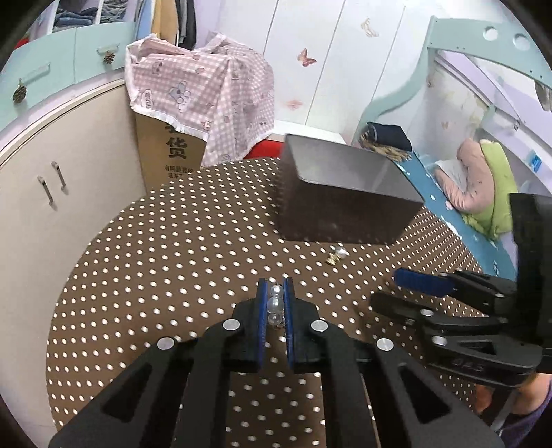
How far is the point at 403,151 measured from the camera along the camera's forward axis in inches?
47.22

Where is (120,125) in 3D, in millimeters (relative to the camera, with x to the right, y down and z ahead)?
(-635, -426, 614)

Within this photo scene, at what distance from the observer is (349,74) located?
1.09 metres

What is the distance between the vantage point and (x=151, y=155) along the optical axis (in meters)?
0.83

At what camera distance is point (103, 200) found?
25.39 inches

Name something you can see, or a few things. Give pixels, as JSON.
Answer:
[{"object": "pearl bracelet", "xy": [274, 305]}]

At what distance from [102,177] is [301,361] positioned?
0.91 metres

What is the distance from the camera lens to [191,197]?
22.1 centimetres

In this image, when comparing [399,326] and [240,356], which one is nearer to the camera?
[240,356]

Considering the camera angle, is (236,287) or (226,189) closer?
(236,287)

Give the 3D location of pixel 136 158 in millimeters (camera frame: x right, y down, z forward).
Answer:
(-670, -347, 814)

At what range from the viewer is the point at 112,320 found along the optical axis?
115 mm

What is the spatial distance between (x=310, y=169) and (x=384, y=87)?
5.027 feet

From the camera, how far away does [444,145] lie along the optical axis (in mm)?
1326

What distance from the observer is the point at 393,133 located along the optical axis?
45.87 inches

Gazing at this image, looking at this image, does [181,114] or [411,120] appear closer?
[181,114]

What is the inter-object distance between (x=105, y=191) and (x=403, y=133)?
1.73m

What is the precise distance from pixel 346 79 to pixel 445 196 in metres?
1.03
